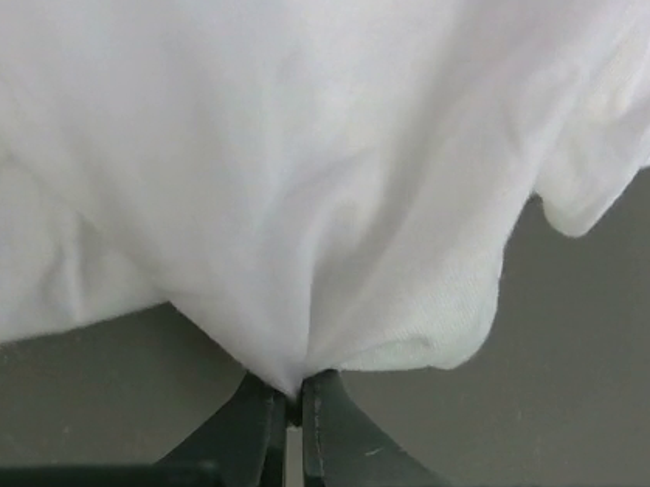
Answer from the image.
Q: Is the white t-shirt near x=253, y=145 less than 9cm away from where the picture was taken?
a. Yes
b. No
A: b
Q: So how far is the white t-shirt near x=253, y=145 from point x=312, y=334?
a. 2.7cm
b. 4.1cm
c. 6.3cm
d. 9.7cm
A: b
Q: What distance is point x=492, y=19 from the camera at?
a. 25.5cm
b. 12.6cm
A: b
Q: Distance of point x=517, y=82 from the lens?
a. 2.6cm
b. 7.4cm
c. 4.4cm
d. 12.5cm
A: d
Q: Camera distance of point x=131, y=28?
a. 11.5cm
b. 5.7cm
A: a
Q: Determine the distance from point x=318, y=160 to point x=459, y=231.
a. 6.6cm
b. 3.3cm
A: b
